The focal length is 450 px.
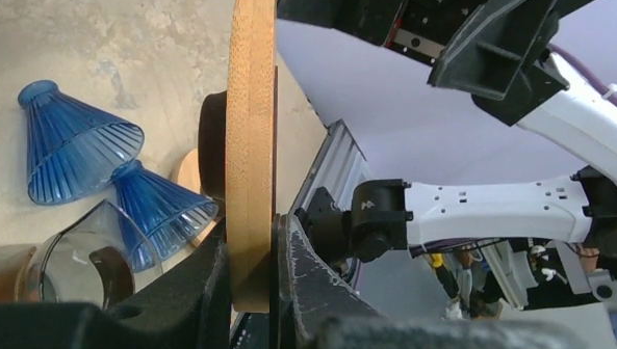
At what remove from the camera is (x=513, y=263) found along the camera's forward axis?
1449 millimetres

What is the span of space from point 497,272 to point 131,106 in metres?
1.341

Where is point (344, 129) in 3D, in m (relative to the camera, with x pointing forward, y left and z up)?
(0.856, -0.068, 0.087)

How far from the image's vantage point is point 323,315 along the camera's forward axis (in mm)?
74

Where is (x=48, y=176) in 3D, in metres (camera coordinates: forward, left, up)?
(0.329, 0.198, -0.001)

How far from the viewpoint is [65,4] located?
1.343 feet

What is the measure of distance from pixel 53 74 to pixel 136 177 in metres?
0.118

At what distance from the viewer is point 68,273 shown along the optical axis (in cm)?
24.8

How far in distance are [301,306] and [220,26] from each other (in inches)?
23.89

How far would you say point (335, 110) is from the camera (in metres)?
0.843

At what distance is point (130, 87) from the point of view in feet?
1.475

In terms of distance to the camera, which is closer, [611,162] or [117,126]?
[117,126]

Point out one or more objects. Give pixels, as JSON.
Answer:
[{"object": "ring", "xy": [253, 124]}]

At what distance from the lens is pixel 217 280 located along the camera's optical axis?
3.61 inches

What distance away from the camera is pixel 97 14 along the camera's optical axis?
0.441m

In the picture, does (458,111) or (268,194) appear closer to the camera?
(268,194)

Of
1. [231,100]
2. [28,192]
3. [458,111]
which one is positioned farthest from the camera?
[458,111]

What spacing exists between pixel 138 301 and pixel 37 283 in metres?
0.166
